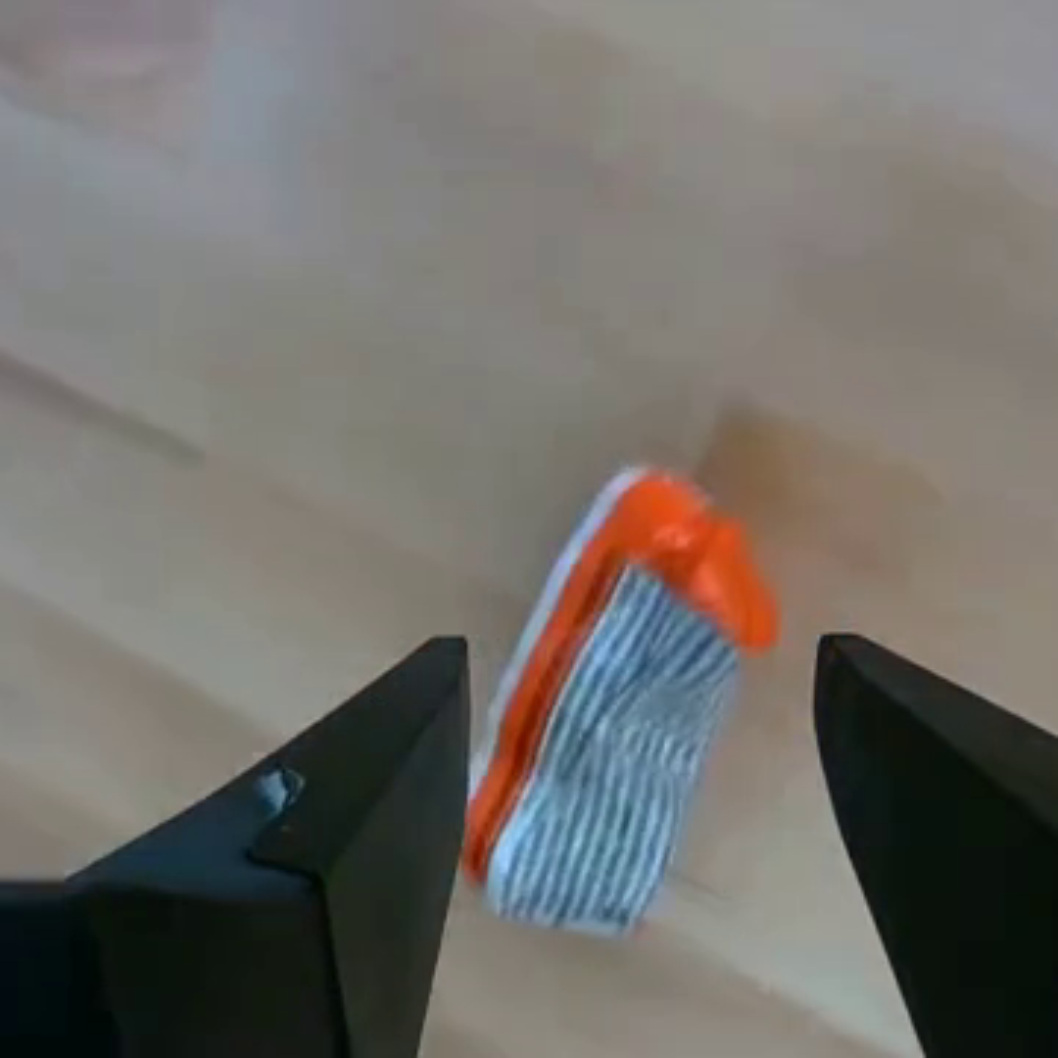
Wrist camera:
Give me the longest visible dimension of the candy seen at (x=612, y=703). I need it in metres. No need to be exact.
0.07 m

Estimate depth: the candy seen at (x=612, y=703). I need it in metres. No need to be exact.
0.14 m

Tell me how wide the candy seen at (x=612, y=703) is. I need it in metres. No need to be exact.
0.03 m

